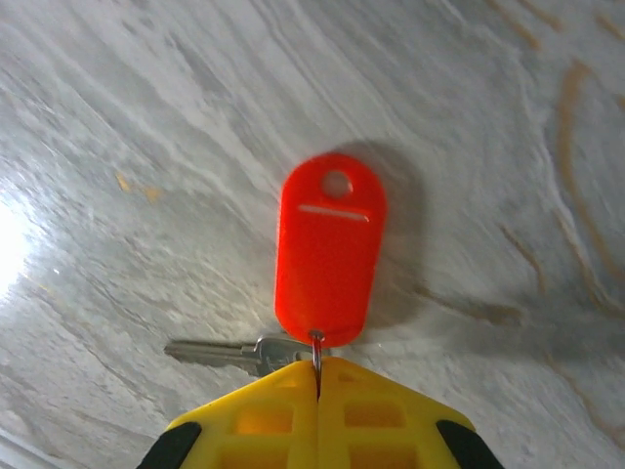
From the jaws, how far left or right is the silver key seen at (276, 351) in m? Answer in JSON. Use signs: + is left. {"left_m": 0.01}
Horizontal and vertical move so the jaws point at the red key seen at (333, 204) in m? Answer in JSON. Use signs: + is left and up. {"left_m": 0.00, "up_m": 0.04}
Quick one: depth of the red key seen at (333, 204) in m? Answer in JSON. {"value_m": 0.08}
